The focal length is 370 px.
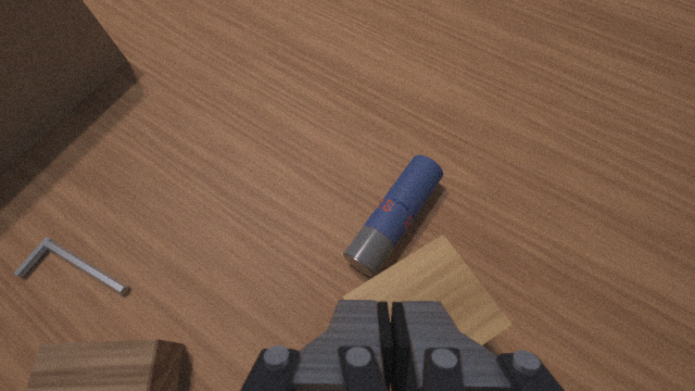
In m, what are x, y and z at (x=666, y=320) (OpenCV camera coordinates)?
(0.111, 0.044, 0.130)

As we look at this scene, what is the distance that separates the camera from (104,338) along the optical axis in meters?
0.136

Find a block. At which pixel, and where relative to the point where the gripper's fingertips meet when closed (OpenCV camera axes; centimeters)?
[438, 282], offset (1.5, -0.9, 1.2)

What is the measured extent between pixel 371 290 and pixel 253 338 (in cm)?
5.6

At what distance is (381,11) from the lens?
0.670ft

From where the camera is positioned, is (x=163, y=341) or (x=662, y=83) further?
(x=662, y=83)

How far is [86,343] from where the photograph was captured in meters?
0.117

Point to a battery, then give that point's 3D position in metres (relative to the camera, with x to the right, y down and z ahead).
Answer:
[393,215], at (0.017, 0.007, 0.137)

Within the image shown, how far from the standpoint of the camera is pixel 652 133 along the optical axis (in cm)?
16.3

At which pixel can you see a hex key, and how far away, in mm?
(73, 261), 146 mm

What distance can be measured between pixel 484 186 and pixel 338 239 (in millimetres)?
65

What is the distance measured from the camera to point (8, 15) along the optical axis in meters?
0.145

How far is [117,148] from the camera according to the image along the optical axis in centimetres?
17.3

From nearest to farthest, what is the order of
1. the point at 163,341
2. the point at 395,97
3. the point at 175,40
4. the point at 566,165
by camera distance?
the point at 163,341
the point at 566,165
the point at 395,97
the point at 175,40

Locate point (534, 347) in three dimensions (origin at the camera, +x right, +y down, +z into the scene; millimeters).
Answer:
(64, 52, 128)

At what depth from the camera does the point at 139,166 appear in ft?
0.550

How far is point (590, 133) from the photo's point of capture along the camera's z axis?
16.5 centimetres

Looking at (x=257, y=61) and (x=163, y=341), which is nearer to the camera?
(x=163, y=341)

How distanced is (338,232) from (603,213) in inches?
4.15

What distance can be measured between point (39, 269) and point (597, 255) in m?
0.217
